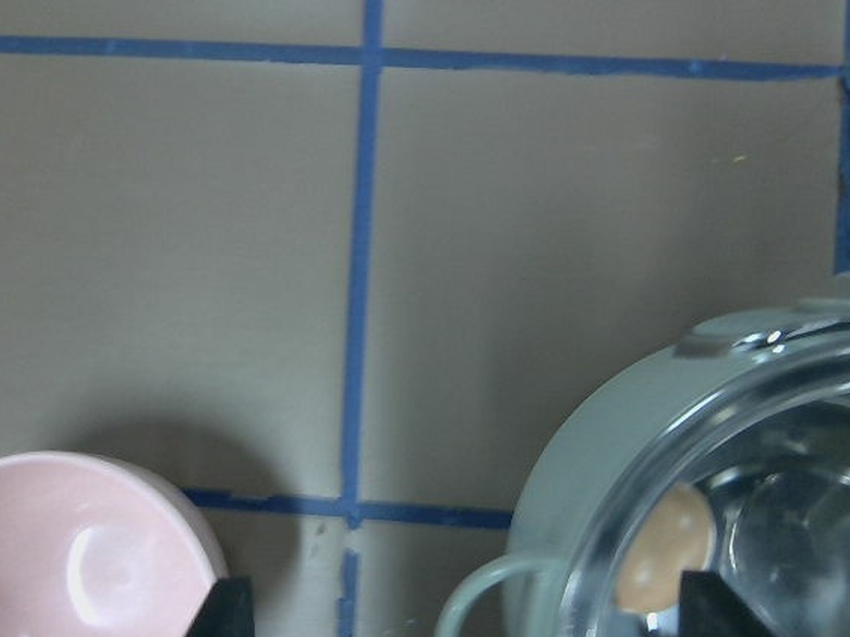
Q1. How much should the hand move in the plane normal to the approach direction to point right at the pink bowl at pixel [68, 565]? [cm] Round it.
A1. 19 to the left, then 8 down

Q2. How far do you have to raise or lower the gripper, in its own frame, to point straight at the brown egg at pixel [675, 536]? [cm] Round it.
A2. 4 down

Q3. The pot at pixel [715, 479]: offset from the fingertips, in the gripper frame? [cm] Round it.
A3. 13 to the right, then 2 down, then 15 forward

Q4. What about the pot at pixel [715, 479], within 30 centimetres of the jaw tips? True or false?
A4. True.

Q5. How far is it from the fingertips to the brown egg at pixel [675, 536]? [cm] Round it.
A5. 16

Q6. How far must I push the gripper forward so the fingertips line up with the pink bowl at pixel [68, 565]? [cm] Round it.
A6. 20

